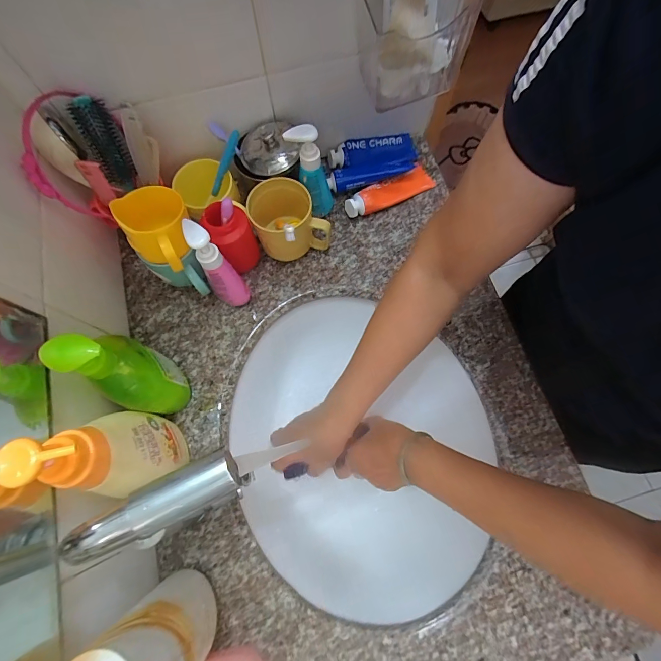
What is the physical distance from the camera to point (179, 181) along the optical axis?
489mm

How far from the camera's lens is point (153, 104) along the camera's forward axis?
0.43 m

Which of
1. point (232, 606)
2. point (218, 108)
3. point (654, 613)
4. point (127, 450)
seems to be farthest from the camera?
point (218, 108)

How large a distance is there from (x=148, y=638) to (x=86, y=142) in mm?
496

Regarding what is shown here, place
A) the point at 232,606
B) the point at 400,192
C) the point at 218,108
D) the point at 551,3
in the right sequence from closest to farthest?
1. the point at 232,606
2. the point at 218,108
3. the point at 400,192
4. the point at 551,3

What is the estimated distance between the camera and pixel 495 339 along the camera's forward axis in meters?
0.49

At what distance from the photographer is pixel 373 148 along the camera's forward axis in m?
0.58

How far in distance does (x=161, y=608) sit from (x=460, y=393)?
42.8 cm

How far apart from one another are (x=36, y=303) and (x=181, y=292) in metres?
0.19

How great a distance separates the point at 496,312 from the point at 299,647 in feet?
1.59

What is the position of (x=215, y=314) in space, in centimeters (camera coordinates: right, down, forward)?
(-16.7, -2.3, 50.7)

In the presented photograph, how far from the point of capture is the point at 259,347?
0.54 meters

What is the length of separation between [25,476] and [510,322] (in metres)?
0.55

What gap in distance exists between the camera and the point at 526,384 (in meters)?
0.48

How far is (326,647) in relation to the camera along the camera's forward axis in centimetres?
38.9

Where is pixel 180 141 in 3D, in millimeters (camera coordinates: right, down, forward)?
(-212, -269, 495)

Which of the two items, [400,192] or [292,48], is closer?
[292,48]

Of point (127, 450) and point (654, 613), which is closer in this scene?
point (654, 613)

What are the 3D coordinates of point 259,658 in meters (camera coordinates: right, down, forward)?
(-0.078, 0.360, 0.383)

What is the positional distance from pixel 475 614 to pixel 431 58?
63.9 centimetres

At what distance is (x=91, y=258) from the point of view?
448mm

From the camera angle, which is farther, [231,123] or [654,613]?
[231,123]

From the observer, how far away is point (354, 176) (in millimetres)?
543
